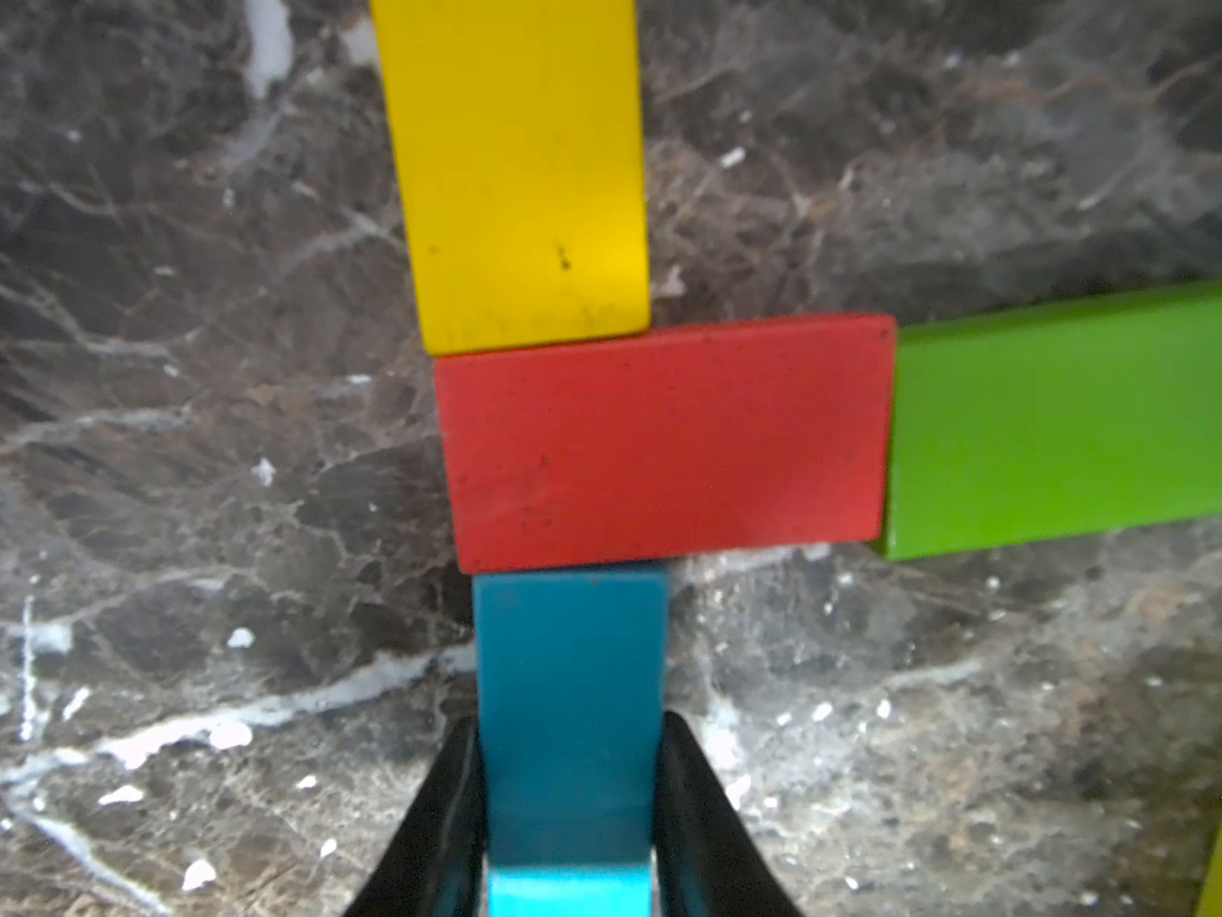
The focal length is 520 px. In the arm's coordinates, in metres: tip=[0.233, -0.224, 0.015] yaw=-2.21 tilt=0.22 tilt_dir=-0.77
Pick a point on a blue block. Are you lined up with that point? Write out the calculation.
Blue block: at (570, 659)
Going straight down, the gripper lands at: (561, 737)
Error right in the image ≈ 0.002 m
Error up in the image ≈ 0.025 m
Image right, in the arm's axes = (cos(yaw), sin(yaw)) = (cos(-2.21), sin(-2.21)) = (-0.597, -0.803)
Image up, in the arm's axes = (-sin(yaw), cos(yaw)) = (0.803, -0.597)
Move = error right × image right + error up × image up = 0.002 × (-0.597, -0.803) + 0.025 × (0.803, -0.597) = (0.019, -0.017) m
Goal = tip + move = (0.233, -0.224) + (0.019, -0.017) = (0.252, -0.241) m
Distance to move = √(0.019² + (-0.017)²) = 0.025 m
Lined up (within 0.02 m)? 0.025 ≥ 0.02, so no
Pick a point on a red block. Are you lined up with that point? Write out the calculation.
Red block: at (664, 442)
Going straight down, the gripper lands at: (561, 737)
Error right in the image ≈ 0.013 m
Error up in the image ≈ 0.056 m
Image right, in the arm's axes = (cos(yaw), sin(yaw)) = (cos(-2.21), sin(-2.21)) = (-0.597, -0.803)
Image up, in the arm's axes = (-sin(yaw), cos(yaw)) = (0.803, -0.597)
Move = error right × image right + error up × image up = 0.013 × (-0.597, -0.803) + 0.056 × (0.803, -0.597) = (0.037, -0.044) m
Goal = tip + move = (0.233, -0.224) + (0.037, -0.044) = (0.270, -0.268) m
Distance to move = √(0.037² + (-0.044)²) = 0.057 m
Lined up (within 0.02 m)? 0.057 ≥ 0.02, so no
